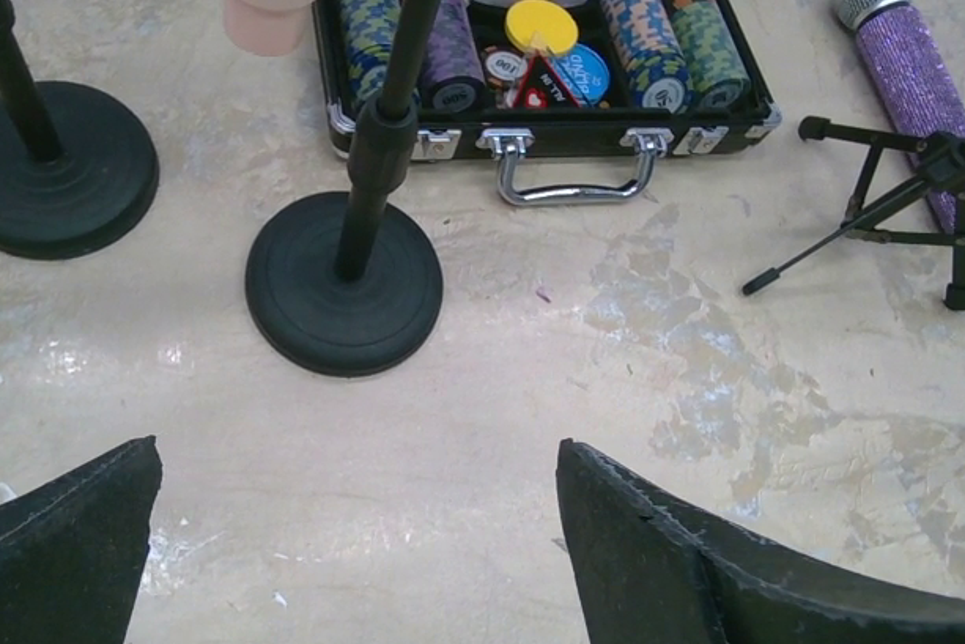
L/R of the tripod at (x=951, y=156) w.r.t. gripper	right
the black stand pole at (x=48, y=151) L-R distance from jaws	17.3 centimeters left
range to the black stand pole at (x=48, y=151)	35.2 centimeters
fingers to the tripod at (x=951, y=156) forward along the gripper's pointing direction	24.1 centimeters
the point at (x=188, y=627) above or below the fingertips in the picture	below
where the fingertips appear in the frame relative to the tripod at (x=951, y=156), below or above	below
